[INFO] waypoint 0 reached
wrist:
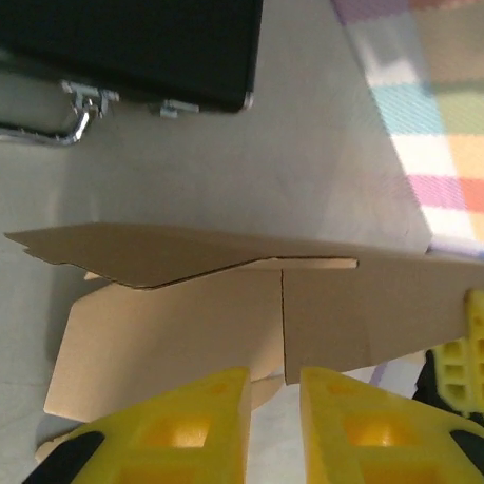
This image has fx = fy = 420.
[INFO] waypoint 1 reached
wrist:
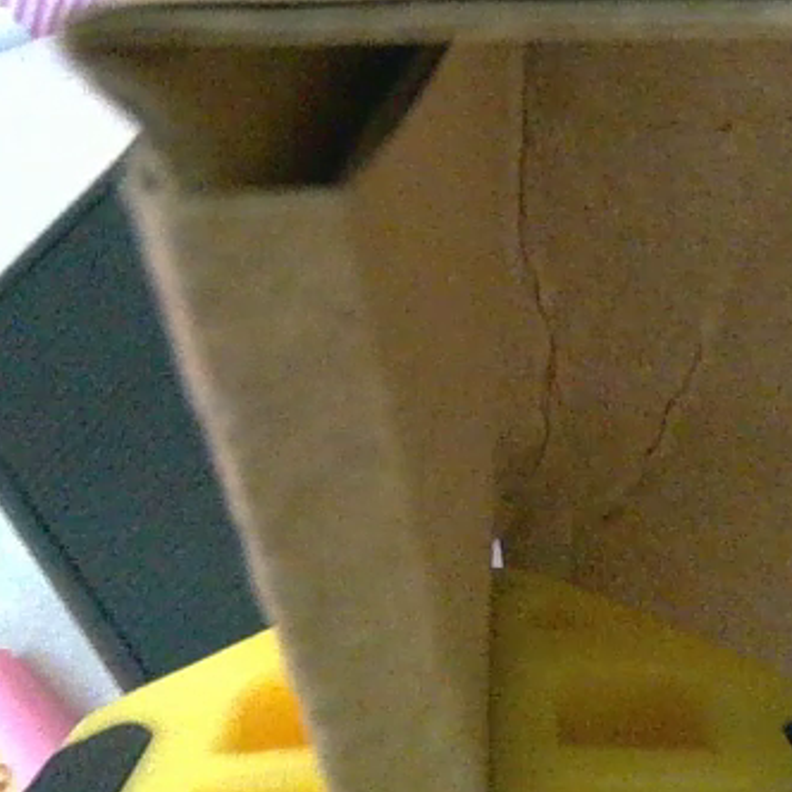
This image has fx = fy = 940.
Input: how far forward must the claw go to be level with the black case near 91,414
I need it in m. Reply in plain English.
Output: The forward distance from the fingertips along the gripper's pointing direction to the black case near 91,414 is 0.212 m.
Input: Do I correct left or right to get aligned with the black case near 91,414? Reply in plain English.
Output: With the gripper as reference, the black case near 91,414 sits to the left.
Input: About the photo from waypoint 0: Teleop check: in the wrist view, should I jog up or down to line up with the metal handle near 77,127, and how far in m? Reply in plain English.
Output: The up/down move of the end effector in its own frame that lines it up with the metal handle near 77,127 is 0.019 m up.
